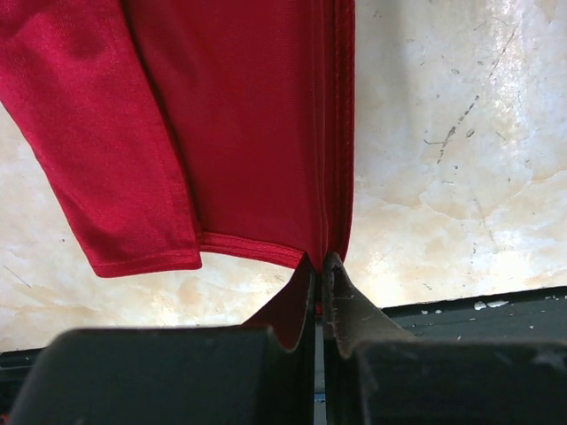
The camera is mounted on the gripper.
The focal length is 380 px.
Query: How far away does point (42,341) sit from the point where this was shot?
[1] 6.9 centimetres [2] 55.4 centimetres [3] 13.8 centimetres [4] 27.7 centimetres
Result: 4
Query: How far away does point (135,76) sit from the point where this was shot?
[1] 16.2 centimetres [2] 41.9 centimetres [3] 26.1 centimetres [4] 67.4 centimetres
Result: 1
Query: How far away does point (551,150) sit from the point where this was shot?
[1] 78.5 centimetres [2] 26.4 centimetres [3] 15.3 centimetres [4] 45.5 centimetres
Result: 3
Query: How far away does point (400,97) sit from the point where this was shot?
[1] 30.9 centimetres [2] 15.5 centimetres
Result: 2
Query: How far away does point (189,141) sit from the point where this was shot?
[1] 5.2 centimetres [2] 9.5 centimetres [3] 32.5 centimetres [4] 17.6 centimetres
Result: 4
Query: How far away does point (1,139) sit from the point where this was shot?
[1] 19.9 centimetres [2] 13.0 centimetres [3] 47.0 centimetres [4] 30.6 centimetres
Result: 1
